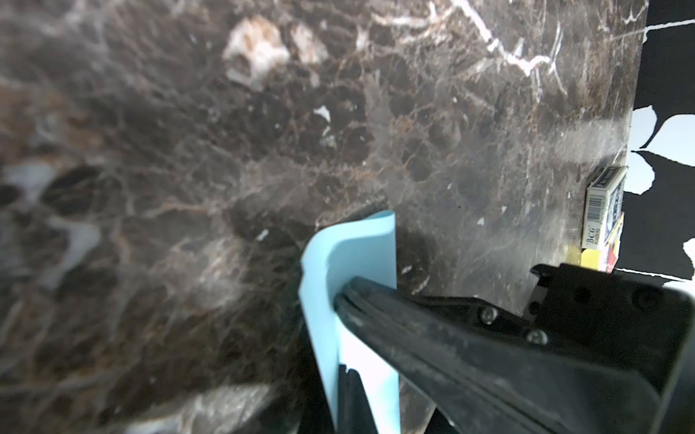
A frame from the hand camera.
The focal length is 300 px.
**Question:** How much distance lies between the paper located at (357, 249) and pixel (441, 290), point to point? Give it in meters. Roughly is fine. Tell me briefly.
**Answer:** The distance separating the paper located at (357, 249) and pixel (441, 290) is roughly 0.06 m.

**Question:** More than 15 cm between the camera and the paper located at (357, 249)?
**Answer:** no

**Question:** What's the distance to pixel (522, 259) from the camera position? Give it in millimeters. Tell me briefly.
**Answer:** From the viewpoint of this photo, pixel (522, 259) is 216 mm away.

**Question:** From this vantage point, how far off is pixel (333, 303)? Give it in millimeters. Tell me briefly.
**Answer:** Measured from the camera, pixel (333, 303) is 92 mm away.

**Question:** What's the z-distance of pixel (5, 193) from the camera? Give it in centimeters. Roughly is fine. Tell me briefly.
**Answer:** Pixel (5, 193) lies at roughly 4 cm from the camera.

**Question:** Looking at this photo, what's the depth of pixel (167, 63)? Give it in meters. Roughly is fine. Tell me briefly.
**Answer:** Pixel (167, 63) appears at a camera distance of 0.06 m.

